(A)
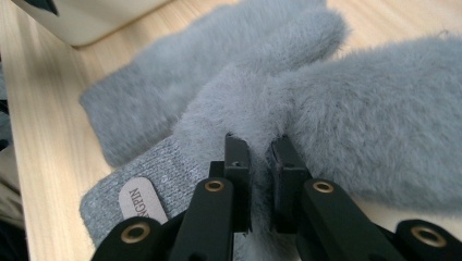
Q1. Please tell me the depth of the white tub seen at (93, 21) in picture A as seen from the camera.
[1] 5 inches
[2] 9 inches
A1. 2

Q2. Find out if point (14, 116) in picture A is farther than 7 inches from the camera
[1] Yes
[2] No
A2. 1

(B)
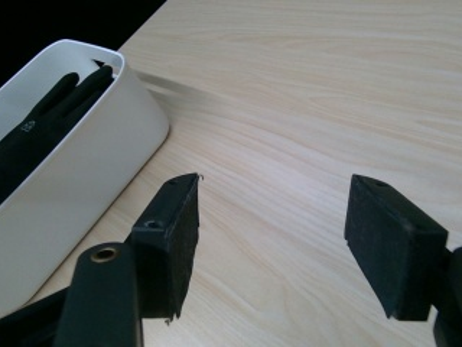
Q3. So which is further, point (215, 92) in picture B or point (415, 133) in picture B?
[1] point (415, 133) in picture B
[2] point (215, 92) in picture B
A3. 2

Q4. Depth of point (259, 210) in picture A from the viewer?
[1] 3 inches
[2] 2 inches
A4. 1

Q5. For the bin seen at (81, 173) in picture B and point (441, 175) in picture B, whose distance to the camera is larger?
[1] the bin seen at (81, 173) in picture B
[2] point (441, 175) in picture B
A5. 1

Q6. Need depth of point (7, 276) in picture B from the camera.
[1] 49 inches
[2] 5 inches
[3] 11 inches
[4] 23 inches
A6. 3

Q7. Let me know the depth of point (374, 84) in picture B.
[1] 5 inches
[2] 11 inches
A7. 2

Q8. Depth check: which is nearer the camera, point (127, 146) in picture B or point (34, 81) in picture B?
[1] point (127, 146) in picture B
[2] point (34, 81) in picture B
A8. 1

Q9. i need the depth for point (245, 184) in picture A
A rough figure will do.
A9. 3 inches

